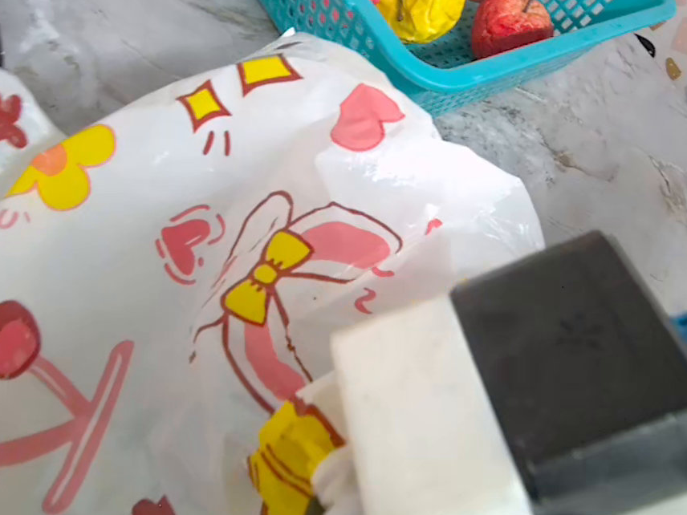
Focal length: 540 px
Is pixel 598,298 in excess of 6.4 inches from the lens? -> No
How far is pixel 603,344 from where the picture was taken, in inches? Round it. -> That's 3 inches.
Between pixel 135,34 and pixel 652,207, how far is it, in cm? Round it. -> Looks like 45 centimetres.
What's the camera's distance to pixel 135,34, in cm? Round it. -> The camera is 33 centimetres from pixel 135,34.
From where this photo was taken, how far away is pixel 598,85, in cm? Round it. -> Approximately 54 centimetres.
